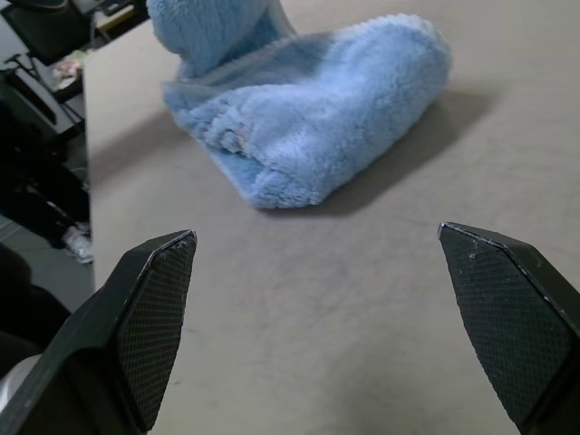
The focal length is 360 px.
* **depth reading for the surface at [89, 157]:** 323mm
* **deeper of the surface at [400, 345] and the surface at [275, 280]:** the surface at [275, 280]
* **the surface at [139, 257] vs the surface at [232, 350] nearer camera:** the surface at [139, 257]
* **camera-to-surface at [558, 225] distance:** 126mm
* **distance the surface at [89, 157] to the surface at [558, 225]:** 343mm
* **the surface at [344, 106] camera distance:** 166mm
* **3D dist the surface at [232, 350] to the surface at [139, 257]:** 86mm
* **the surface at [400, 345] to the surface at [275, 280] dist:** 60mm
